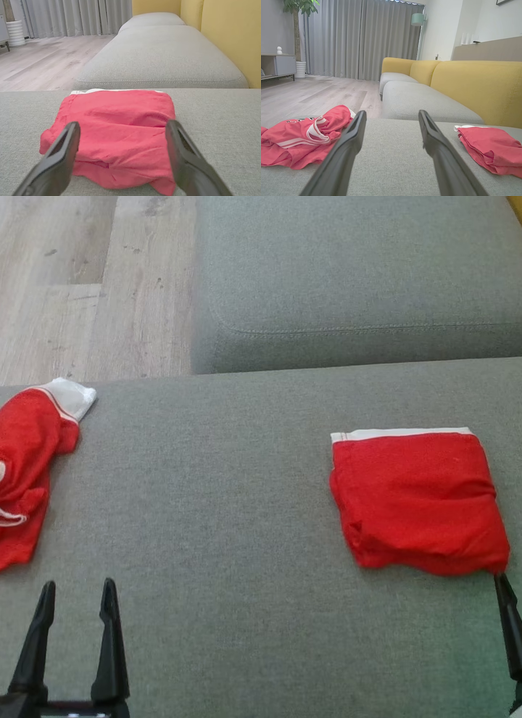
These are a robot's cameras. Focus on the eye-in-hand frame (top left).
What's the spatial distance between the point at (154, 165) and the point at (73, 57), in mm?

2285

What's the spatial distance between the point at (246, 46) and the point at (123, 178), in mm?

703

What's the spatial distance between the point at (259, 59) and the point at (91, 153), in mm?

620

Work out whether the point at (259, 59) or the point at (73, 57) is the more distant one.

point at (73, 57)

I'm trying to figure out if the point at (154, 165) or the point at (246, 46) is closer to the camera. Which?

point at (154, 165)

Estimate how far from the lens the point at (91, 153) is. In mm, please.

210

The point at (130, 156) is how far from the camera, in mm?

207

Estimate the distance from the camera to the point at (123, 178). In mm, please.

203

